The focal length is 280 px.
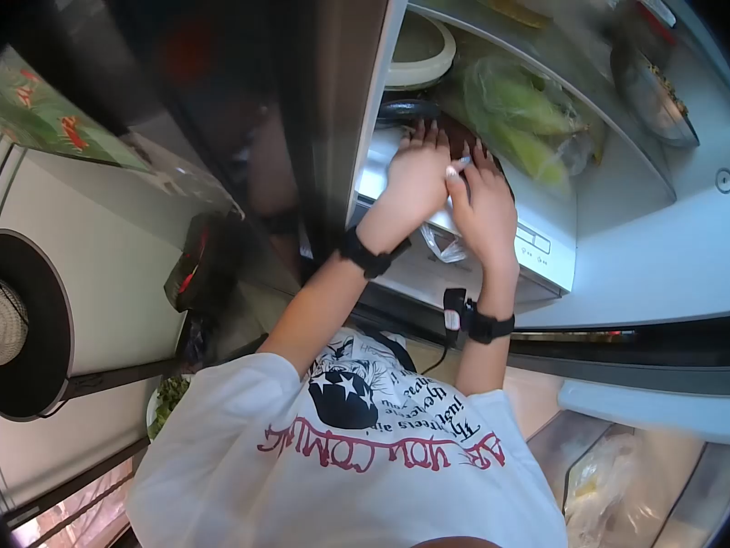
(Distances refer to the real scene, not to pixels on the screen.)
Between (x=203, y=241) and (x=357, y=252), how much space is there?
0.77m

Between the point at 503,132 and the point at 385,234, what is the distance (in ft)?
0.77

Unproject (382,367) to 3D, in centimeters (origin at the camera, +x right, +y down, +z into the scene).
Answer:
(2.3, 12.1, 34.9)

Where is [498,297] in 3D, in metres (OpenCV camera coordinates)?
(0.158, 0.026, 0.305)

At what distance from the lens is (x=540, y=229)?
358mm

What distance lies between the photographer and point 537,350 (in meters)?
0.38

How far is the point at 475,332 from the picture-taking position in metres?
0.33

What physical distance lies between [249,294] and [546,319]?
45.59 inches

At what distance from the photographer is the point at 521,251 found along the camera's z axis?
34.6 cm

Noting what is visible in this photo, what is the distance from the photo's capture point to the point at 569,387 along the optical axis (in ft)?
0.96

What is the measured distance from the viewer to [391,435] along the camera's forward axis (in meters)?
0.23

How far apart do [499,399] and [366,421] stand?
6.96 inches

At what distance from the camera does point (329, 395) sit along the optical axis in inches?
10.28

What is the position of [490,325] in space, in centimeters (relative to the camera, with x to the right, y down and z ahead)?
(15.0, 6.0, 31.1)

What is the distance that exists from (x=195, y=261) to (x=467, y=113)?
913 millimetres

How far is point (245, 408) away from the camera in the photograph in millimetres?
206

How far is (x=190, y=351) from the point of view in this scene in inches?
40.42
